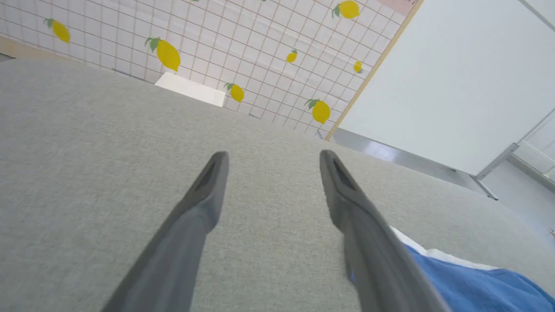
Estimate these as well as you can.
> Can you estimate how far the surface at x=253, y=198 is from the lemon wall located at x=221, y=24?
657 mm or so.
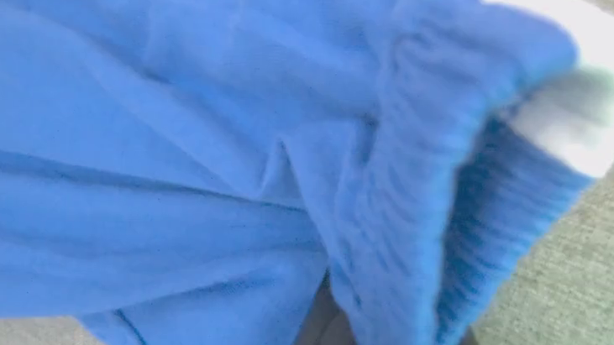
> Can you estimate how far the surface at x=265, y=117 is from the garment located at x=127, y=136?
47 mm or so.
